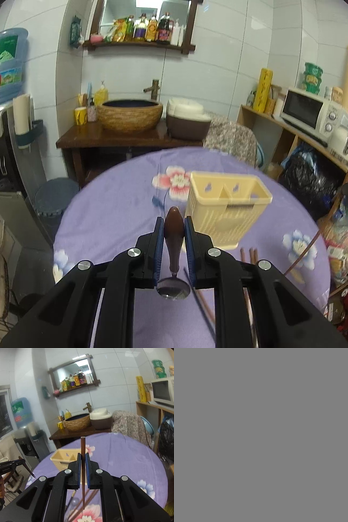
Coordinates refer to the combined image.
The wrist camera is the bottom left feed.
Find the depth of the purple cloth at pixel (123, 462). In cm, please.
38.2 cm
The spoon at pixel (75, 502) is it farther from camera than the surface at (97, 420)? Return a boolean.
false
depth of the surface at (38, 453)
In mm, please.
980 mm
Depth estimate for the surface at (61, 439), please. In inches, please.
43.4 in
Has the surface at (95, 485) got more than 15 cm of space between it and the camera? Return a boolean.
false
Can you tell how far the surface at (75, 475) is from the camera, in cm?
7.2 cm
